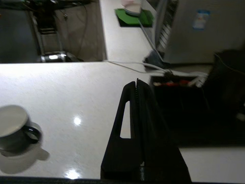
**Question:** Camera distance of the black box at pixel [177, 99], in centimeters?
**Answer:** 49.1 cm

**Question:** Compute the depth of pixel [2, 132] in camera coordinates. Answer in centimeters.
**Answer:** 34.0 cm

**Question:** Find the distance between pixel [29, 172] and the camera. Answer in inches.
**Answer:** 14.5 in

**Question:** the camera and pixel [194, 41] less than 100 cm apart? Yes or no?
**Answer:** yes

